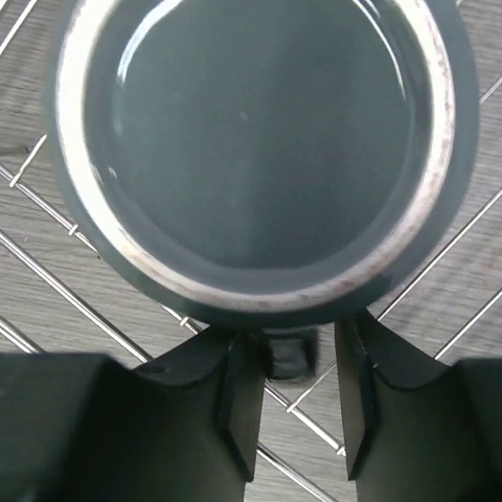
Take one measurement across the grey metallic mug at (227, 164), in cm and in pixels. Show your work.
True span ≈ 7.8 cm
Endpoints: (53, 164), (473, 164)
Apparent span = 473 - 53 = 420 px
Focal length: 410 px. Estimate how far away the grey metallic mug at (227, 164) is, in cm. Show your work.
Distance = focal length * true span / apparent span = 410 * 7.8 / 420 = 7.6 cm
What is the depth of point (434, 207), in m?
0.077
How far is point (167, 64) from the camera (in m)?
0.077
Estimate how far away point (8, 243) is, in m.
0.196
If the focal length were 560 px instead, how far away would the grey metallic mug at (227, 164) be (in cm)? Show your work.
Distance = focal length * true span / apparent span = 560 * 7.8 / 420 = 10.4 cm
